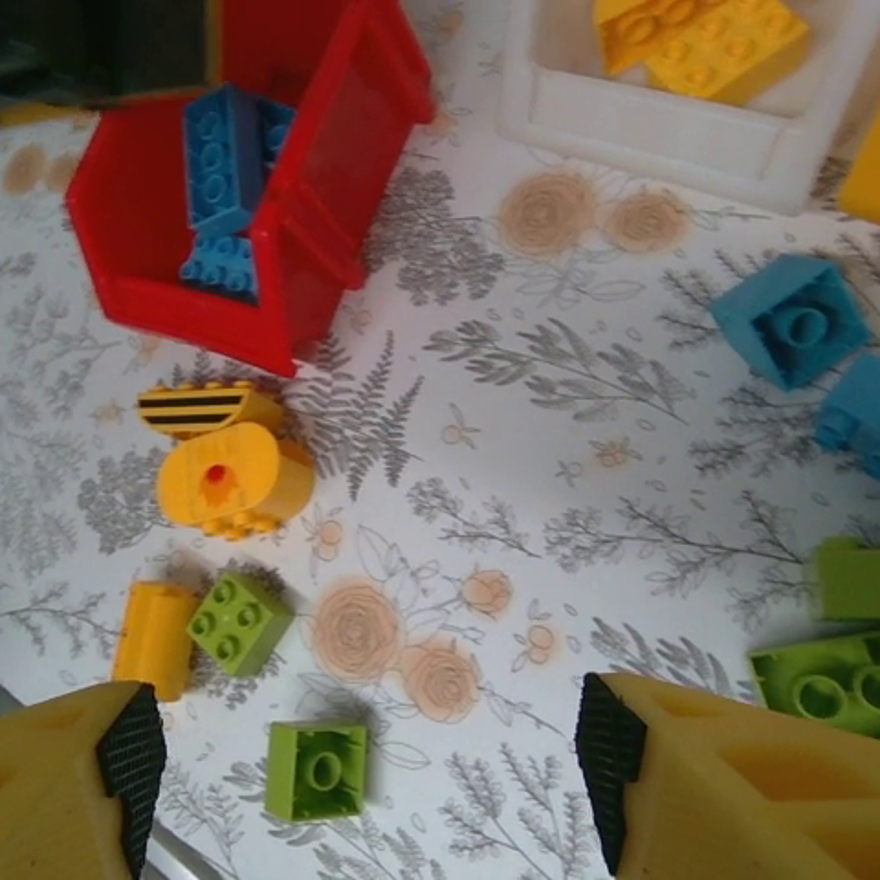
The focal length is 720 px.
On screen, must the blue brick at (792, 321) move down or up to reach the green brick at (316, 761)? down
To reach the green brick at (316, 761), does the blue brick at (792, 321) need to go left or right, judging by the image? left
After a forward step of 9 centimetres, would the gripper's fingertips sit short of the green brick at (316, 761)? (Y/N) Y
